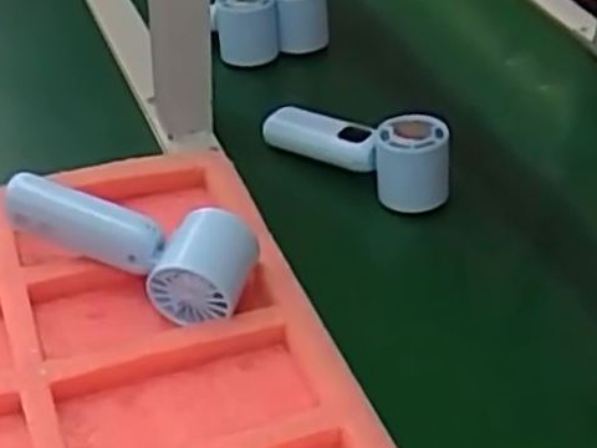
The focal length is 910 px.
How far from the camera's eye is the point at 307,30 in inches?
33.96

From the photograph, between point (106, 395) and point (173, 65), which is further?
point (173, 65)

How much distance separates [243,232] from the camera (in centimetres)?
55.6

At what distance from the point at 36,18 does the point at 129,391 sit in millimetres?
551

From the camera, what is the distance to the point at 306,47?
87.3 centimetres

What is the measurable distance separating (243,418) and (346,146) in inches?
10.77

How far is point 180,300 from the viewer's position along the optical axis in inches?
21.64

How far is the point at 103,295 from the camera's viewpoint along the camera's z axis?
22.63 inches

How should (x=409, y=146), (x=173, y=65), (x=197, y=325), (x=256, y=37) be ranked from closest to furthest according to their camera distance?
(x=197, y=325), (x=409, y=146), (x=256, y=37), (x=173, y=65)

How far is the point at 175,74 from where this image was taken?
4.003 ft

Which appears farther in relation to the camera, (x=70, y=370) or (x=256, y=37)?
(x=256, y=37)

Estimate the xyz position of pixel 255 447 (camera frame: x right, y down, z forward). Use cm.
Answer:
(-2.2, 11.7, 47.4)

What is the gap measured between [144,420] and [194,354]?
4.9 cm

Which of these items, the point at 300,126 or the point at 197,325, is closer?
the point at 197,325

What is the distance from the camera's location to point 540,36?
3.444 feet

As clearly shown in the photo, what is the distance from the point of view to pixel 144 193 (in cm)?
65.7

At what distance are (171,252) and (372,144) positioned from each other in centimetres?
20.7

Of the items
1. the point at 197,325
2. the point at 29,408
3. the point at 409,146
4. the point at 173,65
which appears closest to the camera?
the point at 29,408

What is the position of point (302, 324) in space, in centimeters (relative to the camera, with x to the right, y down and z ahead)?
(0.3, 6.1, 55.5)

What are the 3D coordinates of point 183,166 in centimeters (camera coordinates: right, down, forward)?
(-8.3, -4.2, 65.9)

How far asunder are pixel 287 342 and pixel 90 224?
0.456 feet

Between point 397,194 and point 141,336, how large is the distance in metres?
0.243

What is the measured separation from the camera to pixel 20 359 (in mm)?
516
